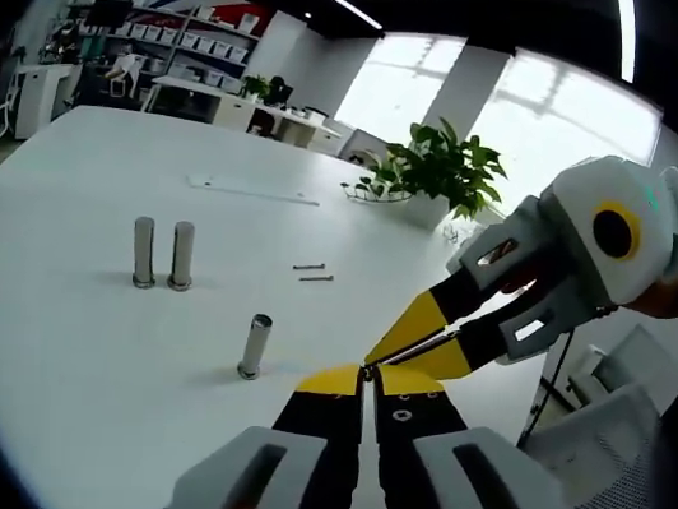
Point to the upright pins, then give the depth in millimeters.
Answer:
[144, 251], 193 millimeters

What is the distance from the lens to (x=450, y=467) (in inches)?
1.68

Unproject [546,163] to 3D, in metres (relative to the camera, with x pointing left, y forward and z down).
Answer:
(-1.855, 1.803, -0.816)

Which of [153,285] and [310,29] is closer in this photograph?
[153,285]

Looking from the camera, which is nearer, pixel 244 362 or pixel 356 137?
pixel 244 362

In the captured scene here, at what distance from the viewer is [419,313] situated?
122mm

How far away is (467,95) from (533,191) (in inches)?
52.06

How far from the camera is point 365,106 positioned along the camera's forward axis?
12.194 ft

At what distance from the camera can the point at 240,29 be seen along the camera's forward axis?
3458 mm

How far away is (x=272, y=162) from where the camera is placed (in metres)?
0.736

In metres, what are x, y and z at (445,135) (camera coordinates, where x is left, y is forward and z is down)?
(-0.338, 0.761, -0.384)

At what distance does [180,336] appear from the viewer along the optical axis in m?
0.191

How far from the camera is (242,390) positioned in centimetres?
18.0

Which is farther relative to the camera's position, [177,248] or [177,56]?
[177,56]

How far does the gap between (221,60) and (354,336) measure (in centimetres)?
546.7

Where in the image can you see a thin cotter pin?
(417, 347)

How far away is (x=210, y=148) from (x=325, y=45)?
19.472 ft

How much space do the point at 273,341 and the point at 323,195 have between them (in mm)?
495

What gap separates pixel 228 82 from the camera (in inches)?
150.23
